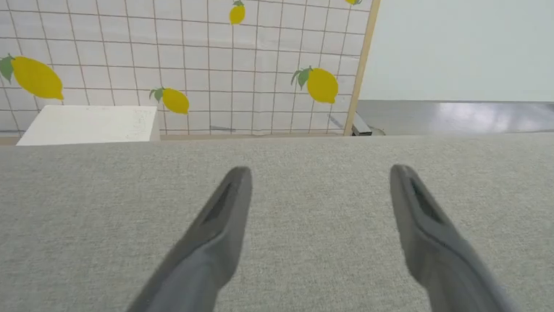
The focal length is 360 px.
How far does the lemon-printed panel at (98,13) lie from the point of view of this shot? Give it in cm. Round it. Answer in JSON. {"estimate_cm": 68}
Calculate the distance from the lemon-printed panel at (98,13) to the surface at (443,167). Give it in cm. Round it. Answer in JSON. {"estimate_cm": 67}
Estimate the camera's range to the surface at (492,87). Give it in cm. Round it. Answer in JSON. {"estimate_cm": 116}
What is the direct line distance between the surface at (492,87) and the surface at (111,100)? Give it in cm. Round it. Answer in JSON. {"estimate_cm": 117}
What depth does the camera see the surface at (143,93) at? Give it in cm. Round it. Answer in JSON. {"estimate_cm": 79}
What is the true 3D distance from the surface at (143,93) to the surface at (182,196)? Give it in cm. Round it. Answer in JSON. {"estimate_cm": 61}
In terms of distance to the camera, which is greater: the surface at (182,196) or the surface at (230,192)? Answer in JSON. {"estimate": "surface at (182,196)"}
